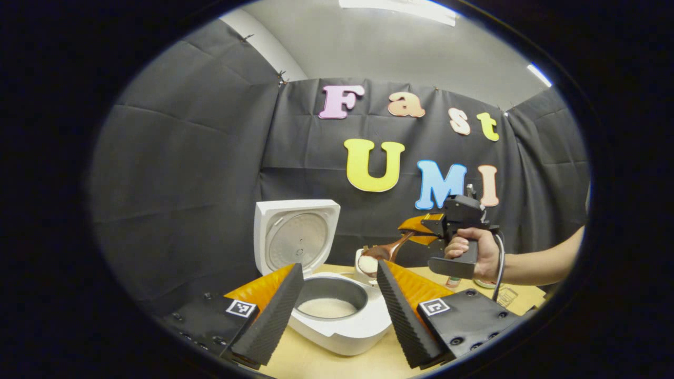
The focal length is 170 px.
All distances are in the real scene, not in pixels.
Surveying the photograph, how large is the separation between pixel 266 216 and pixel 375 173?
78.1cm

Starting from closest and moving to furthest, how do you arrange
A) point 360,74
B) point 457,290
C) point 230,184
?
point 457,290
point 230,184
point 360,74

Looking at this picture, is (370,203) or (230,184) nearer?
(230,184)

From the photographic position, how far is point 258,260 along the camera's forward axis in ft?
1.040

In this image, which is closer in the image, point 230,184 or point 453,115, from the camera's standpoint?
point 230,184

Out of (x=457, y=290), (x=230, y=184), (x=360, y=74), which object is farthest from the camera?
(x=360, y=74)

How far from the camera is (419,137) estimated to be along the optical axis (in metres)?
0.932

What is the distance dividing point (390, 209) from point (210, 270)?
1.041 m

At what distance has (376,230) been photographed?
3.111 ft

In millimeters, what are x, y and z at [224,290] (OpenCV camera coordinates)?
(-595, 586, 582)

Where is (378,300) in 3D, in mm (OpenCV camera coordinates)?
(108, 326, 347)

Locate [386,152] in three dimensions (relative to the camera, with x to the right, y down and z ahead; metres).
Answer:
(0.291, -0.267, 0.946)

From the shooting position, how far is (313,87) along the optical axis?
102.1cm

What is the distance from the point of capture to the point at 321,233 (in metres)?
0.501

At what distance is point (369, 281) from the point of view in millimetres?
524

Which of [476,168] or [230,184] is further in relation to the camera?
[476,168]

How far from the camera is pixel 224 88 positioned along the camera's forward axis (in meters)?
0.545

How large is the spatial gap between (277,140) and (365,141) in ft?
1.870

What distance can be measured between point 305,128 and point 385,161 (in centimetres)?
56.1

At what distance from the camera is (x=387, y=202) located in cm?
94.1

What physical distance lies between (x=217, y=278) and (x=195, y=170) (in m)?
0.598

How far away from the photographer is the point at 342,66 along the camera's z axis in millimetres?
1891

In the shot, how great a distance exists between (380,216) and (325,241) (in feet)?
1.668
